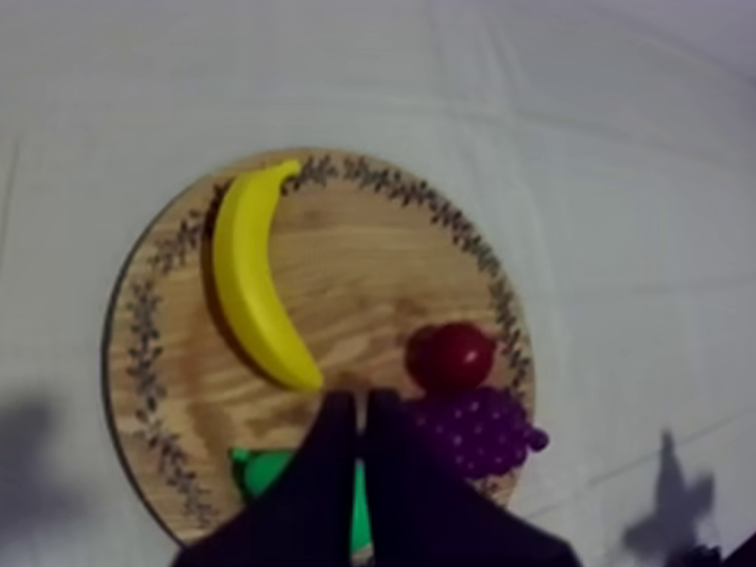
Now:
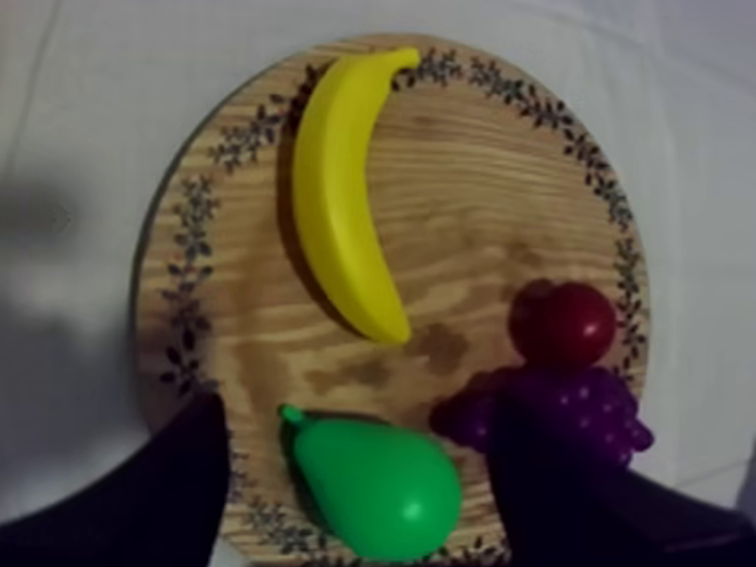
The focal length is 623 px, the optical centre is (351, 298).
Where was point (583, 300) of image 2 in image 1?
[462, 335]
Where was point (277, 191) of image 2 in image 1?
[204, 284]
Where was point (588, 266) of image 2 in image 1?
[467, 309]
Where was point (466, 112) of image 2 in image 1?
[345, 202]
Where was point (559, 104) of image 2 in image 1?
[422, 183]
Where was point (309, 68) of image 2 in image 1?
[216, 186]
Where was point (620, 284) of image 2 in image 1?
[498, 319]
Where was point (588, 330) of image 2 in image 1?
[469, 358]
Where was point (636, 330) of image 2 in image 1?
[519, 355]
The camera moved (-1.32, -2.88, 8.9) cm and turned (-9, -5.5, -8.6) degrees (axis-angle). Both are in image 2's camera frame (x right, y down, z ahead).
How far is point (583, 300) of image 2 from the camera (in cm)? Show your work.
In image 1: (462, 335)
Lens distortion: too large to triangulate
Depth ≈ 33.5 cm
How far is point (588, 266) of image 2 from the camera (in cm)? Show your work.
In image 1: (467, 309)
Lens distortion: too large to triangulate
Depth ≈ 38.3 cm
